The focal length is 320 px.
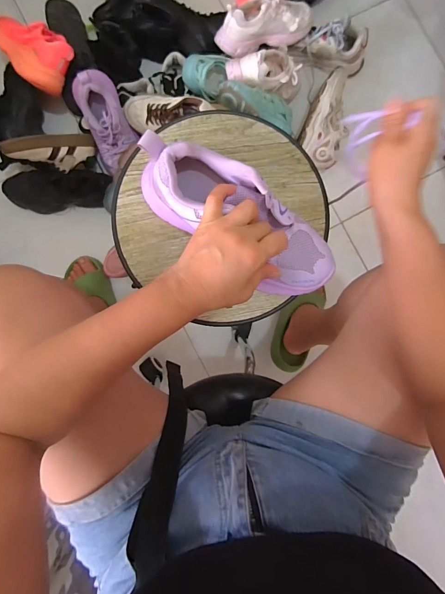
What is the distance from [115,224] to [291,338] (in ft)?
1.559

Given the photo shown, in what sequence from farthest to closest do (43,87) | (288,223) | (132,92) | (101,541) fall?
(132,92), (43,87), (101,541), (288,223)

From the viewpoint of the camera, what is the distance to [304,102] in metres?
0.808

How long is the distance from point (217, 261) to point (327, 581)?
36.7 cm

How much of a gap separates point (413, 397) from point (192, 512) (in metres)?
0.261

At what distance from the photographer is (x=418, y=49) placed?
80.2cm

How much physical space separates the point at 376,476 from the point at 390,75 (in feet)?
3.106

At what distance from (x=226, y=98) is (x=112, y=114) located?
25.0 cm

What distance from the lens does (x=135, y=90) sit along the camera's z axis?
0.708 metres

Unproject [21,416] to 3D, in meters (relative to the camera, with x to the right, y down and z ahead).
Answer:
(-0.160, 0.091, 0.268)

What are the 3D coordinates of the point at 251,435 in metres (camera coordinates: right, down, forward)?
(0.035, 0.166, 0.432)

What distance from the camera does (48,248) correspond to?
2.634 ft

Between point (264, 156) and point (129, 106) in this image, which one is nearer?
point (264, 156)

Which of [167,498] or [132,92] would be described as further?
[132,92]

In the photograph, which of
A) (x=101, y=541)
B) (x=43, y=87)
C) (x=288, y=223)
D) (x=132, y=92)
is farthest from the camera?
(x=132, y=92)

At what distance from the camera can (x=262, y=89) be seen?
2.204ft

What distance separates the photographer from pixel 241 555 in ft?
1.259

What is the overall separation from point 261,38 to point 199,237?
0.665 metres

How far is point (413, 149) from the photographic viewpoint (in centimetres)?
30.7

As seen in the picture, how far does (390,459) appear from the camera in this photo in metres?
0.416

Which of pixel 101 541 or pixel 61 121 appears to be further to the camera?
pixel 61 121

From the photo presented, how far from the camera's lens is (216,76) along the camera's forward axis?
0.697 meters

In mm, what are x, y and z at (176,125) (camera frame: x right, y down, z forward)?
(-62, -229, 398)
